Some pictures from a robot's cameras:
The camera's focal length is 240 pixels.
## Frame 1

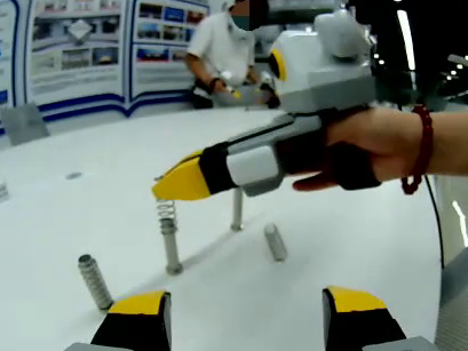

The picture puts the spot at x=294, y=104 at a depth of 17.3 centimeters.
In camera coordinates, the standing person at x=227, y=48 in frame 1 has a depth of 143.6 centimeters.
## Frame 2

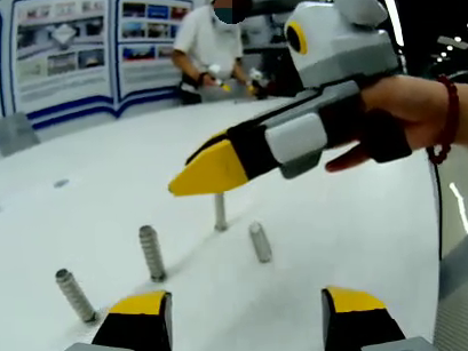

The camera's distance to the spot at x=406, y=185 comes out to 36.9 centimeters.
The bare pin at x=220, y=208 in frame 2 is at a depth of 27.0 centimeters.
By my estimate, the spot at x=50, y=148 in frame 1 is 63.2 centimeters from the camera.
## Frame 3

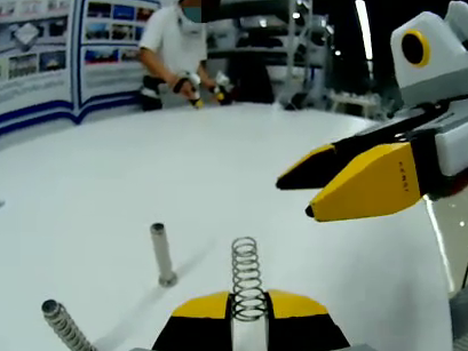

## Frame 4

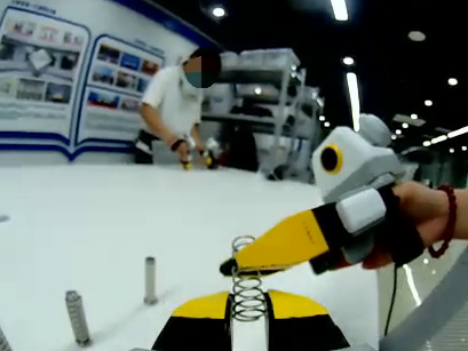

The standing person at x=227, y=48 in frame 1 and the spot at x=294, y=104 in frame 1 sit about 148.7 centimeters from each other.
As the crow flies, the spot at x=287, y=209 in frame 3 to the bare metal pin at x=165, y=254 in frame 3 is 18.8 centimeters.
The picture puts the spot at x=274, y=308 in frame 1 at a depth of 18.2 centimeters.
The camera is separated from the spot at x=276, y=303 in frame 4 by 9.0 centimeters.
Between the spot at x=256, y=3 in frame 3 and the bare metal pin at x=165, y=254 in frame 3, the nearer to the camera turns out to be the bare metal pin at x=165, y=254 in frame 3.
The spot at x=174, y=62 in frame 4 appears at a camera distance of 277.2 centimeters.
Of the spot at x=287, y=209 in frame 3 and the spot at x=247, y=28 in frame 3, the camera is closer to the spot at x=287, y=209 in frame 3.
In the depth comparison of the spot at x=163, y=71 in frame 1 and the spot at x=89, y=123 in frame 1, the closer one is the spot at x=89, y=123 in frame 1.
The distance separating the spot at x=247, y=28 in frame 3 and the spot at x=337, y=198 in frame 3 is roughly 404.4 centimeters.
